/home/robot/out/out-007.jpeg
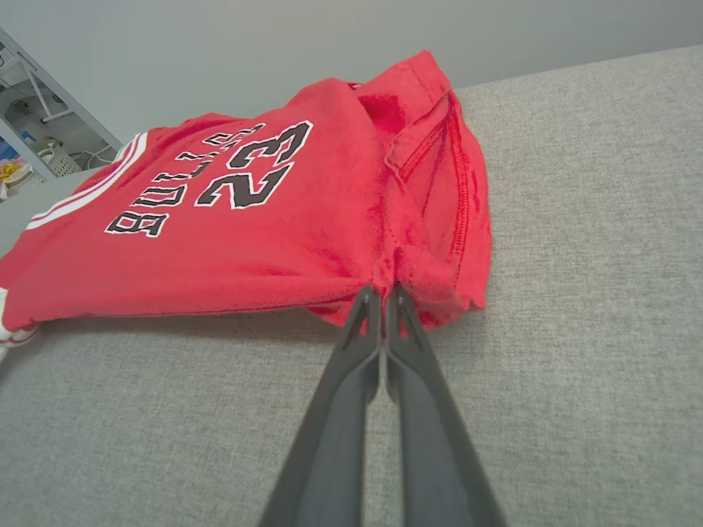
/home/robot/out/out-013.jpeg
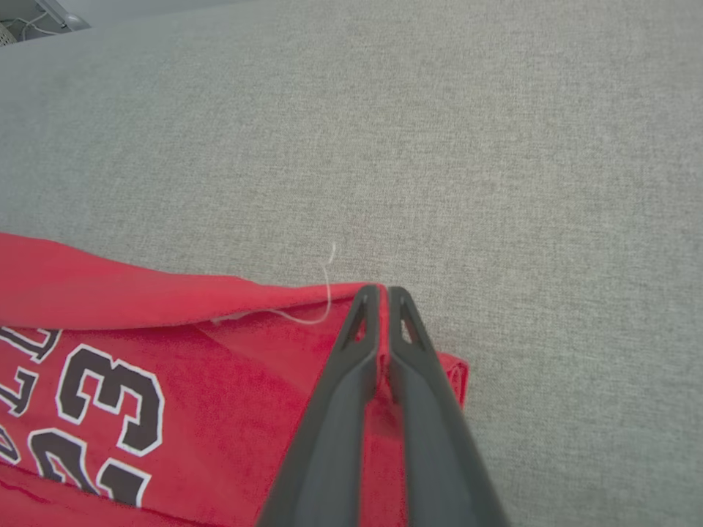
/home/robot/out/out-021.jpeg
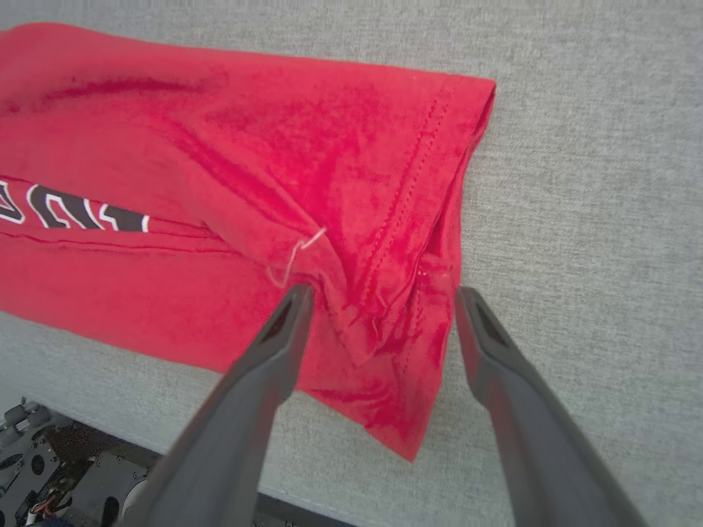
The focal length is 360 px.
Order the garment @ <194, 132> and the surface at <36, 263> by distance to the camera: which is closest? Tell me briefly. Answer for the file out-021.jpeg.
Should be the garment @ <194, 132>.
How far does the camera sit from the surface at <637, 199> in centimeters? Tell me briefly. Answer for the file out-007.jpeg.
The depth is 15.0 cm.
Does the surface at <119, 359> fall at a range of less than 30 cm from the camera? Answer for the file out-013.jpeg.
Yes.
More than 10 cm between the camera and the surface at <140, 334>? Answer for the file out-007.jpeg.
Yes.
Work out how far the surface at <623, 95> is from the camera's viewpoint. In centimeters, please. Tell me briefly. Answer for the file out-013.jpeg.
Depth: 18.5 cm.
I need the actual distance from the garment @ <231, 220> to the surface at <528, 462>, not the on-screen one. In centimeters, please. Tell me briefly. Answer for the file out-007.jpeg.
My estimate is 19.8 cm.
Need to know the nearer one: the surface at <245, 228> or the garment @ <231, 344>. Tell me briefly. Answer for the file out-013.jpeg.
The garment @ <231, 344>, by the look of it.
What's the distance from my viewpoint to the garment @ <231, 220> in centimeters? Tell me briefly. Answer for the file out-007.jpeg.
About 22.8 cm from the camera.
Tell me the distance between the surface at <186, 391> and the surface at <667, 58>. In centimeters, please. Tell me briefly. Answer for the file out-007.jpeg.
I'd say 34.1 cm.
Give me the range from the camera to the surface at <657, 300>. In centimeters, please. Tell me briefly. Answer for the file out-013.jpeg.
Approximately 14.7 cm.
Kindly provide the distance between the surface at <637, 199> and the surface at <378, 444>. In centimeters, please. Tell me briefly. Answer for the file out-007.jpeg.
Straight line: 15.2 cm.
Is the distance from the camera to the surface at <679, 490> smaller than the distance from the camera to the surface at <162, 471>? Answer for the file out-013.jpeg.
Yes.
